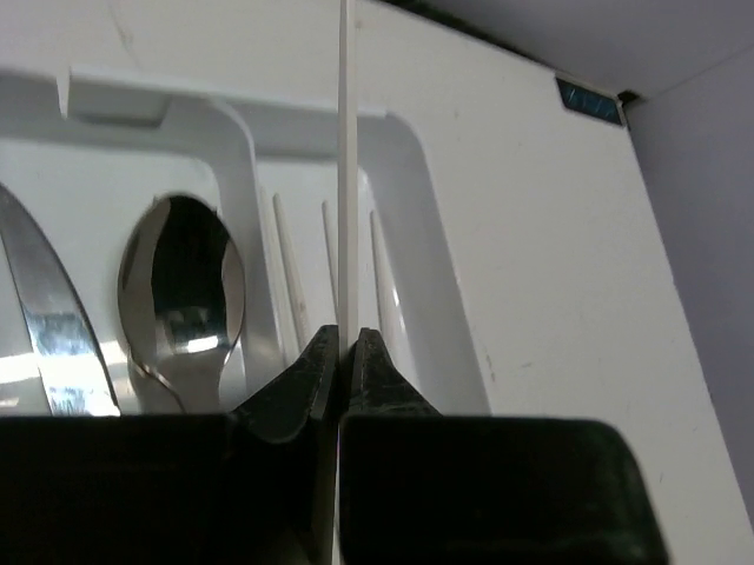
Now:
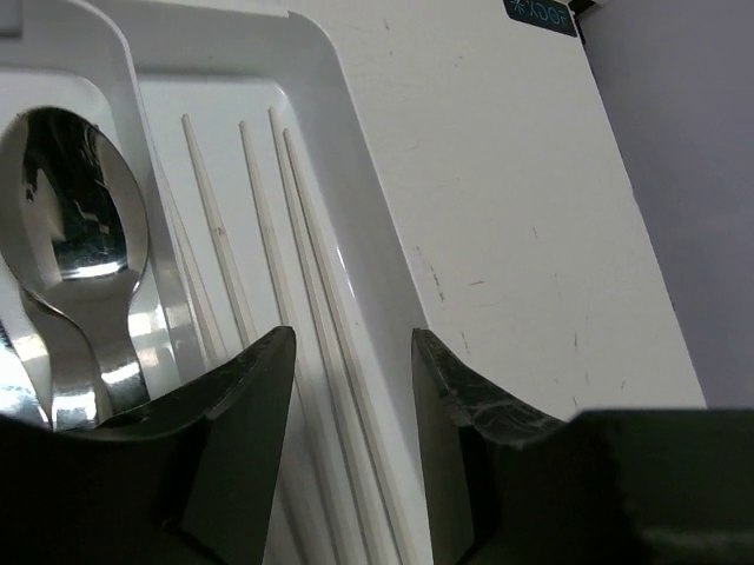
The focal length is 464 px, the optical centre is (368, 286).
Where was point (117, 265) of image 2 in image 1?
[217, 340]
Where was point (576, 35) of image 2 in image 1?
[623, 124]
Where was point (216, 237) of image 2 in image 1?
[297, 311]
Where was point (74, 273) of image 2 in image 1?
[183, 348]
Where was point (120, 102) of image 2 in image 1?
[230, 186]
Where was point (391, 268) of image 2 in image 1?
[455, 353]
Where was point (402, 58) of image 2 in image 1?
[468, 145]
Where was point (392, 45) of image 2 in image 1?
[461, 133]
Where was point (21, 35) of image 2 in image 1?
[159, 126]
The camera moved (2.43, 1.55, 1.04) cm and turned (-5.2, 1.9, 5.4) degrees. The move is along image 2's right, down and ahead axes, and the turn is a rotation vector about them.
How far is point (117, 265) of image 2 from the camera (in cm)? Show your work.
Same point in image 1: (217, 340)
Lens distortion: small
With the camera's turn undone = (217, 340) rotated by (5.2, -1.9, -5.4) degrees = (205, 313)
Disparity in x = 205 - 117 = 88 px
Pixels from centre = 205 - 368 = -163 px
Depth = (focal length * move right - pixels from centre * move ahead) / disparity = (464 * 2.43 - (-163) * 1.04) / 88 = (1127.52 - (-169.52)) / 88 = 1297.04 / 88 = 14.7 cm
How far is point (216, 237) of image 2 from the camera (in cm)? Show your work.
Same point in image 1: (297, 311)
Lens distortion: small
With the camera's turn undone = (297, 311) rotated by (5.2, -1.9, -5.4) degrees = (282, 276)
Disparity in x = 282 - 216 = 66 px
Pixels from centre = 282 - 368 = -86 px
Depth = (focal length * move right - pixels from centre * move ahead) / disparity = (464 * 2.43 - (-86) * 1.04) / 66 = (1127.52 - (-89.44)) / 66 = 1216.96 / 66 = 18.4 cm
